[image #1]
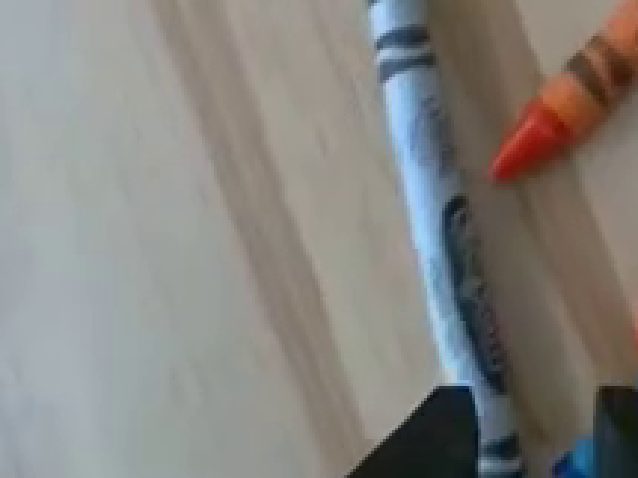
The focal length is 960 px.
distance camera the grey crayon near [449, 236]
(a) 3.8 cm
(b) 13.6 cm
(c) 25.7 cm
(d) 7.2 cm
(b) 13.6 cm
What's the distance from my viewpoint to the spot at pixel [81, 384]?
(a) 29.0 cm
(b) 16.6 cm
(b) 16.6 cm
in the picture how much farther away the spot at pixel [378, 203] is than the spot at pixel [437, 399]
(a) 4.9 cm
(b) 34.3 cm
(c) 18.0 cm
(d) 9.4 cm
(a) 4.9 cm
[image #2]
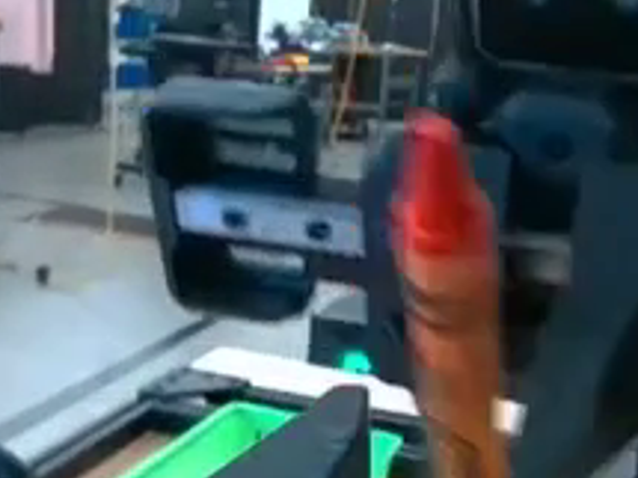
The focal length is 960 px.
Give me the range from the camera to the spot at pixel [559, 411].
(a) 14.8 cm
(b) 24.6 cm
(a) 14.8 cm
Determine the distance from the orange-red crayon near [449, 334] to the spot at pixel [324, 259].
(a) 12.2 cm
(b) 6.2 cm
(a) 12.2 cm
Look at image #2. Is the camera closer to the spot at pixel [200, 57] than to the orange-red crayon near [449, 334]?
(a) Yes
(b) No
(b) No
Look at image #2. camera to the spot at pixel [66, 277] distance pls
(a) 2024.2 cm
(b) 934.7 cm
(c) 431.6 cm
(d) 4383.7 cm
(c) 431.6 cm
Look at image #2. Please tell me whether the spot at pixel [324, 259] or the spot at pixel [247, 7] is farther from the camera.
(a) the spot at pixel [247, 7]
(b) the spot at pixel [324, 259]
(a) the spot at pixel [247, 7]
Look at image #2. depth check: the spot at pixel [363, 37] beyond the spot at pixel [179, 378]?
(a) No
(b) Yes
(b) Yes
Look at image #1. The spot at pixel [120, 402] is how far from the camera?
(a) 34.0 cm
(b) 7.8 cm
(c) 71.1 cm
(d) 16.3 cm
(d) 16.3 cm
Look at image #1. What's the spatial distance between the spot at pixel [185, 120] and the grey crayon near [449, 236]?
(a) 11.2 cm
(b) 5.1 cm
(b) 5.1 cm
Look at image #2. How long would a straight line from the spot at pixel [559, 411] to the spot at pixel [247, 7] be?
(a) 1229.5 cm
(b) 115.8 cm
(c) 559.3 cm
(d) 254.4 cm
(c) 559.3 cm
